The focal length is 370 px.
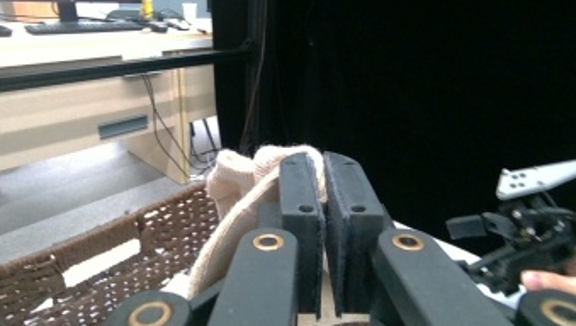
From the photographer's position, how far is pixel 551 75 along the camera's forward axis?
102.3 cm

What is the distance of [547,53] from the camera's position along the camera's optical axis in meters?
1.02

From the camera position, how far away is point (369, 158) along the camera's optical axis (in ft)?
5.07

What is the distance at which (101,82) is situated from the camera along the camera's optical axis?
1.45 meters

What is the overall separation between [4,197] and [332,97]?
1.59 meters

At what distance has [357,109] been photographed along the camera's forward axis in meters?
1.52

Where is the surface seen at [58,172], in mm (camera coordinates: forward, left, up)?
(1923, 1222, -49)

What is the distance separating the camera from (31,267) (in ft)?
1.03

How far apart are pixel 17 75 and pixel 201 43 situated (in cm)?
75.0

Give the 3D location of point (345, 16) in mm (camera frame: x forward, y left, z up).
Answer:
(1427, -222, 568)

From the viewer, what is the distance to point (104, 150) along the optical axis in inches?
86.76

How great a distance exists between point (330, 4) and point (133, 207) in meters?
1.24

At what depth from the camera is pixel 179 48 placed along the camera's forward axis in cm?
152.7

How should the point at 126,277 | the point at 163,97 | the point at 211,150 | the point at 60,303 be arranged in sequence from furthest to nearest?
the point at 211,150
the point at 163,97
the point at 126,277
the point at 60,303

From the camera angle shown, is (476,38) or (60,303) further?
(476,38)

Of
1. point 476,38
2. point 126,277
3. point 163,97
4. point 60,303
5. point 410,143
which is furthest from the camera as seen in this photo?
point 163,97

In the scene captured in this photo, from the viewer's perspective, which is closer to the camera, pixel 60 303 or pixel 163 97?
pixel 60 303

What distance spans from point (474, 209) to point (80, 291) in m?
1.25

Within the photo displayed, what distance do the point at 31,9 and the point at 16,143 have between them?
683mm

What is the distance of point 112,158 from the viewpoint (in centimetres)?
210.7

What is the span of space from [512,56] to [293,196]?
4.022 ft

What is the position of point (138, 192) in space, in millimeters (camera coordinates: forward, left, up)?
(1805, 740, -147)

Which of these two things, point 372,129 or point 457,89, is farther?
point 372,129
